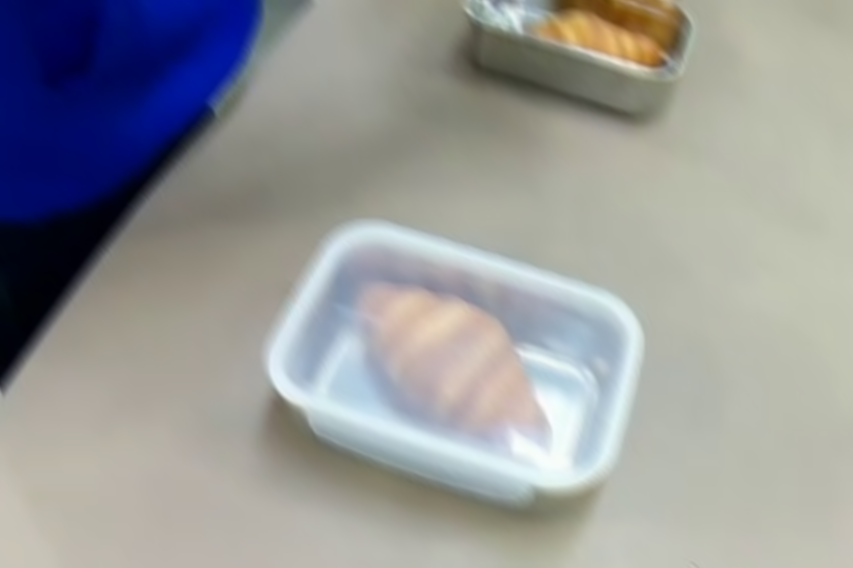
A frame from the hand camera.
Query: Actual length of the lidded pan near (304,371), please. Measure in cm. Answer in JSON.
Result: {"value_cm": 19.6}
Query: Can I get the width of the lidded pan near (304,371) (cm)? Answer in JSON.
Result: {"value_cm": 13.3}
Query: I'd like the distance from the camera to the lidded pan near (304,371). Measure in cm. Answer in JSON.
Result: {"value_cm": 47.7}
